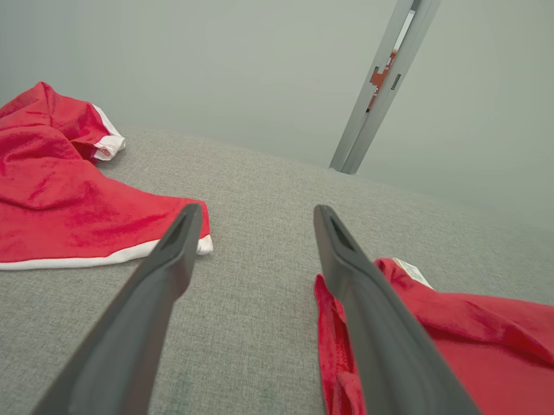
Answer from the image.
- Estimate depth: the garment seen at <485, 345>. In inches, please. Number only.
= 9.0
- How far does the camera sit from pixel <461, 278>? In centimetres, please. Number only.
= 29.7
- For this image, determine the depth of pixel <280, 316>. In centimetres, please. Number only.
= 20.6
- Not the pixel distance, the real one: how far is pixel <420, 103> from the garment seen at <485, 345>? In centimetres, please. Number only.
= 59.6
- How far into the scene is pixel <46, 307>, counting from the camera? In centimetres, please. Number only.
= 16.4
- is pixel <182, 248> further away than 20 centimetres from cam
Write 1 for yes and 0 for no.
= 0
